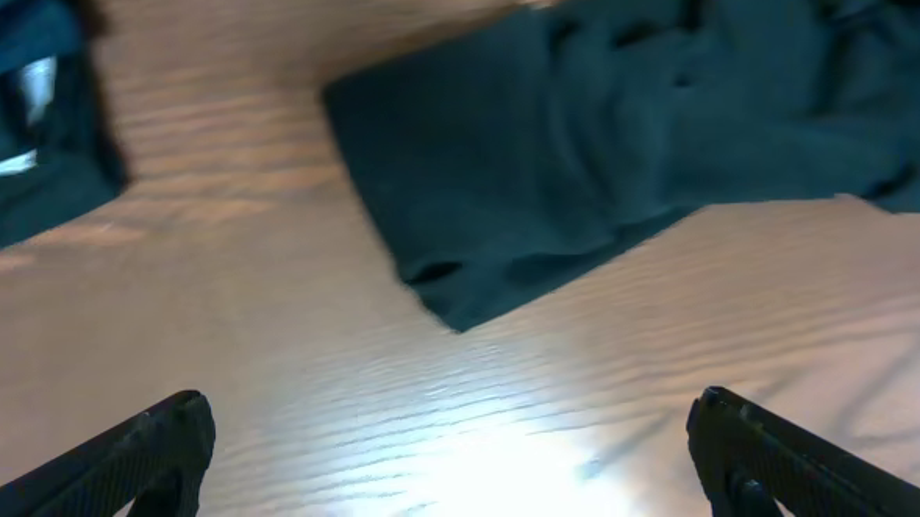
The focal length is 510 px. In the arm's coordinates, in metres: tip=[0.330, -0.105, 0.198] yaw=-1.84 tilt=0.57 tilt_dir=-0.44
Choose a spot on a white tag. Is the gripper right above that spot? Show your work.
White tag: at (21, 163)
Where the gripper would land: (413, 331)
Error right in the picture ~ -0.204 m
Error up in the picture ~ 0.087 m
Picture right, in the arm's axes = (cos(yaw), sin(yaw)) = (cos(-1.84), sin(-1.84)) = (-0.266, -0.964)
Picture up, in the arm's axes = (-sin(yaw), cos(yaw)) = (0.964, -0.266)
Move = error right * picture right + error up * picture up = -0.204 * (-0.266, -0.964) + 0.087 * (0.964, -0.266) = (0.138, 0.174) m
New position = tip + move = (0.330, -0.105) + (0.138, 0.174) = (0.468, 0.069) m
Distance to move = sqrt(0.138**2 + 0.174**2) = 0.222 m
Lined up (within 0.02 m)? 0.222 >= 0.02, so no
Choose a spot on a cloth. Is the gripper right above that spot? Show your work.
Cloth: at (711, 85)
Where the gripper would land: (413, 331)
Error right in the picture ~ 0.175 m
Error up in the picture ~ 0.149 m
Picture right, in the arm's axes = (cos(yaw), sin(yaw)) = (cos(-1.84), sin(-1.84)) = (-0.266, -0.964)
Picture up, in the arm's axes = (-sin(yaw), cos(yaw)) = (0.964, -0.266)
Move = error right * picture right + error up * picture up = 0.175 * (-0.266, -0.964) + 0.149 * (0.964, -0.266) = (0.097, -0.208) m
New position = tip + move = (0.330, -0.105) + (0.097, -0.208) = (0.427, -0.313) m
Distance to move = sqrt(0.097**2 + (-0.208)**2) = 0.230 m
Lined up (within 0.02 m)? 0.230 >= 0.02, so no
